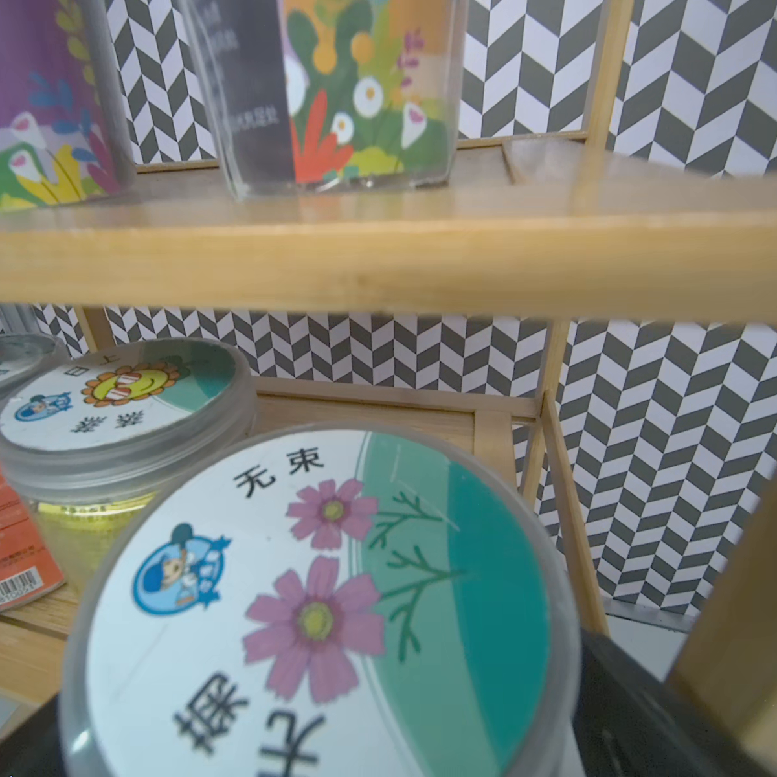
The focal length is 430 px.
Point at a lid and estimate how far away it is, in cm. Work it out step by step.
Pixel: (254, 584)
Opposite edges: (83, 600), (572, 600)
Size in the image = 572 - 83 = 489 px
True size ~ 8.5 cm
Distance from the camera = focal length * true size / size in the image = 430 * 8.5 / 489 = 7.5 cm
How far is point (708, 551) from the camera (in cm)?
44.9
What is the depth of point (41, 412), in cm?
13.9
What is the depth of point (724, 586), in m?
0.068
